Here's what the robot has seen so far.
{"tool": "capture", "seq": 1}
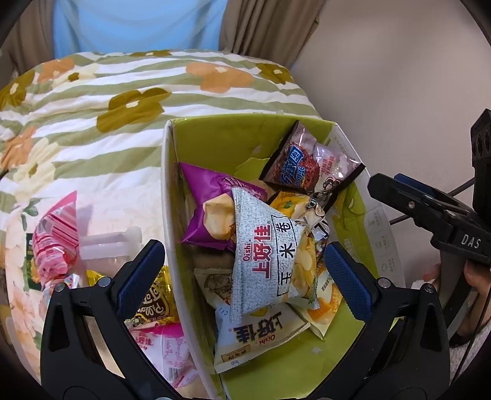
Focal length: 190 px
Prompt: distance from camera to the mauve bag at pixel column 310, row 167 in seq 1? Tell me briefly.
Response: 239mm, roughly.

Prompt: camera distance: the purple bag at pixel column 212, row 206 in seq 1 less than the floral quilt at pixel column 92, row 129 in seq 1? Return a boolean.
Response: true

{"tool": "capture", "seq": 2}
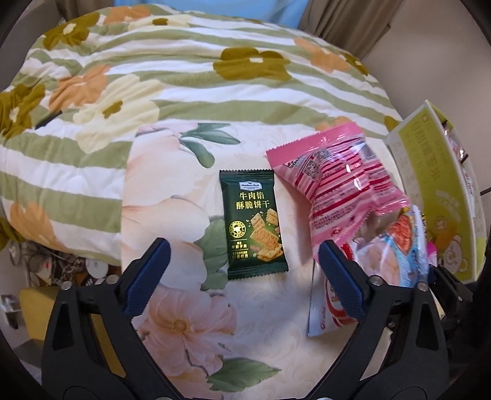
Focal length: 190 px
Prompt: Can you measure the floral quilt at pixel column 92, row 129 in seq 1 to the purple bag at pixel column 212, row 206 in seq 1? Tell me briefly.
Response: About 604mm apart.

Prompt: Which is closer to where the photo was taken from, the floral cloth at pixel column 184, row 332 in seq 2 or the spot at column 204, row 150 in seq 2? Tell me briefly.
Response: The floral cloth at pixel column 184, row 332 in seq 2 is nearer.

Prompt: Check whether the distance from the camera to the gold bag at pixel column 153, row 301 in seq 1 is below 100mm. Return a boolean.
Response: false

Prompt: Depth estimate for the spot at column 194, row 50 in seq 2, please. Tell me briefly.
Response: Roughly 495mm.

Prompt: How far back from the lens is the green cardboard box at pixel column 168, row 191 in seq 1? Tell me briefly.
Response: About 148mm from the camera.

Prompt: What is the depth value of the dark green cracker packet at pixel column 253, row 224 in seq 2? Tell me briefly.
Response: About 160mm from the camera.

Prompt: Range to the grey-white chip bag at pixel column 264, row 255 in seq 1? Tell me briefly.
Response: 145mm, roughly.

